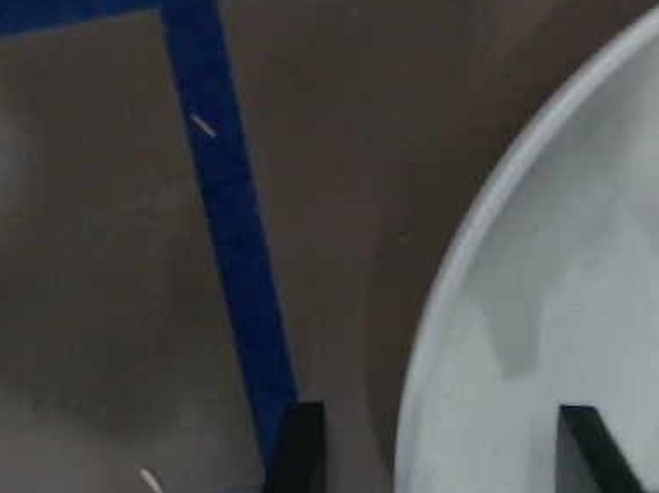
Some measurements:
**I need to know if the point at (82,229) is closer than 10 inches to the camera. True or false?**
True

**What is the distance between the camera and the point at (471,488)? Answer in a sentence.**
The camera's distance to the point at (471,488) comes out to 7.6 inches.

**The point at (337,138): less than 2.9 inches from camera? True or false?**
False

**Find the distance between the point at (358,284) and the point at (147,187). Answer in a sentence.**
The point at (147,187) lies at a distance from the point at (358,284) of about 1.9 inches.

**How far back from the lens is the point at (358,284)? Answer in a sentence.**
The point at (358,284) appears at a camera distance of 6.9 inches.

